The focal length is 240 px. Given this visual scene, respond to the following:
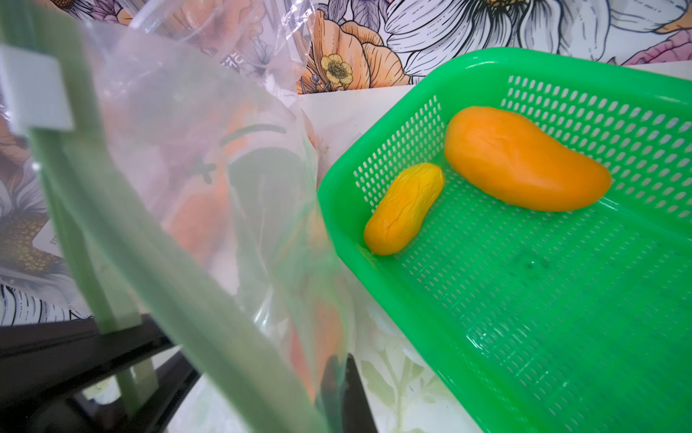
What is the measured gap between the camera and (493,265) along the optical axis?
24.7 cm

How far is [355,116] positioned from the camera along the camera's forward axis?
1.382 ft

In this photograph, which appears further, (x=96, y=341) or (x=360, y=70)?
(x=360, y=70)

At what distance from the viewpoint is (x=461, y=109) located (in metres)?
0.286

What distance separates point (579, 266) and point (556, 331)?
0.062m

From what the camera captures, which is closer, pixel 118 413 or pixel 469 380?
pixel 118 413

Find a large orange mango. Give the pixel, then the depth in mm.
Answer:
[524, 160], 223 mm

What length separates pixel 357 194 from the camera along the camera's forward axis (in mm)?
279

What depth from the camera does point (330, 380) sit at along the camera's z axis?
0.261ft

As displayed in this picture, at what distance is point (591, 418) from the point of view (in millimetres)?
181

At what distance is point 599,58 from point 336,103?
0.364 metres

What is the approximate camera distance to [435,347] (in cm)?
15.8

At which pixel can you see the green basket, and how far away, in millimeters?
(562, 318), 211 millimeters

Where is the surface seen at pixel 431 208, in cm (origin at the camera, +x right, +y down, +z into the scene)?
(11.3, -2.1, 29.6)

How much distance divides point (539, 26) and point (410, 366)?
1.309 feet

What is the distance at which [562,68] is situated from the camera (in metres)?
0.212

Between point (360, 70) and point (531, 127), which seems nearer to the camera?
point (531, 127)

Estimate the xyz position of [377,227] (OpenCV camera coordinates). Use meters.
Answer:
(0.042, 0.002, 0.266)

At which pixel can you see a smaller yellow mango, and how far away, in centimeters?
(404, 208), 26.3 centimeters
